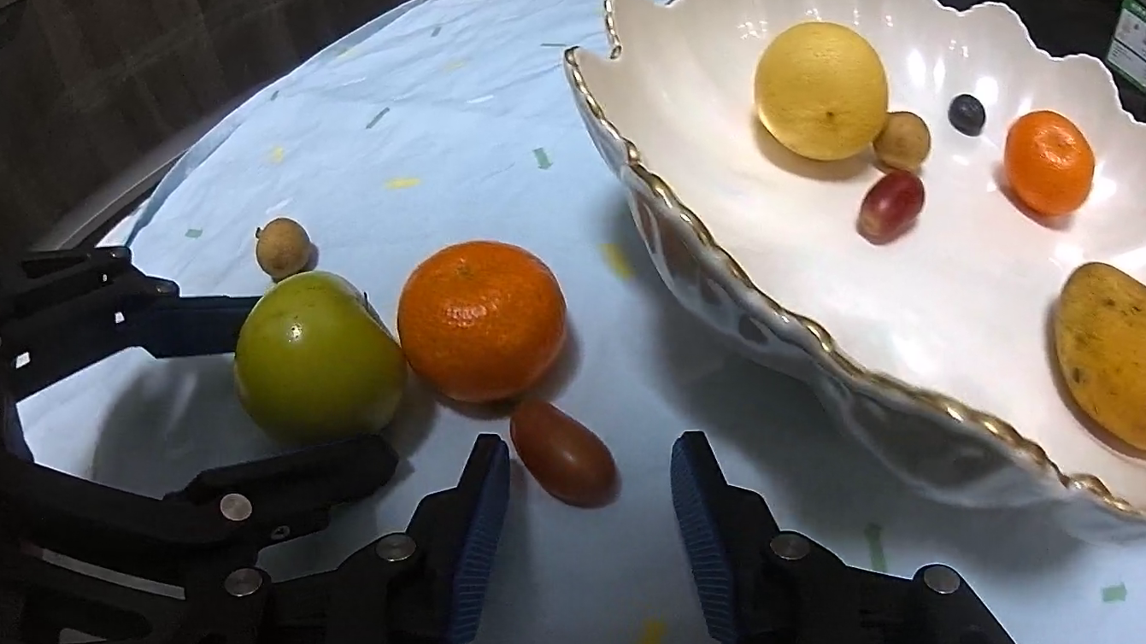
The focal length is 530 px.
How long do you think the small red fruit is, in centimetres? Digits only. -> 3.2
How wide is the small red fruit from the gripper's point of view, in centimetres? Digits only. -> 1.8
